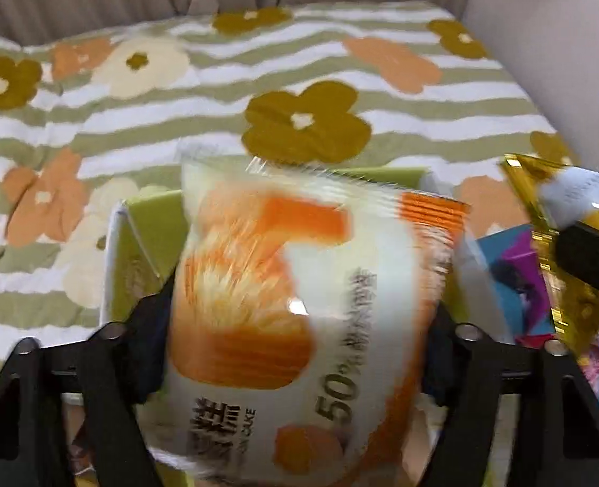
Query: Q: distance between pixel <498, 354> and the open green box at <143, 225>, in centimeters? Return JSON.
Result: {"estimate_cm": 24}
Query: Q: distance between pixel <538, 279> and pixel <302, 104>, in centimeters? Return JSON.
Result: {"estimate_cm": 58}
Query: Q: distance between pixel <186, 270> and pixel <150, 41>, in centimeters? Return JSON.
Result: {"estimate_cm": 96}
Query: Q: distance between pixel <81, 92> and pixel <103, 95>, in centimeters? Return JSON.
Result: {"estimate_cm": 9}
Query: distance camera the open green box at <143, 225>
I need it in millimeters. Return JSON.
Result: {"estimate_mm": 230}
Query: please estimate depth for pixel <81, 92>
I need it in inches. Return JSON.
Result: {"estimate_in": 26}
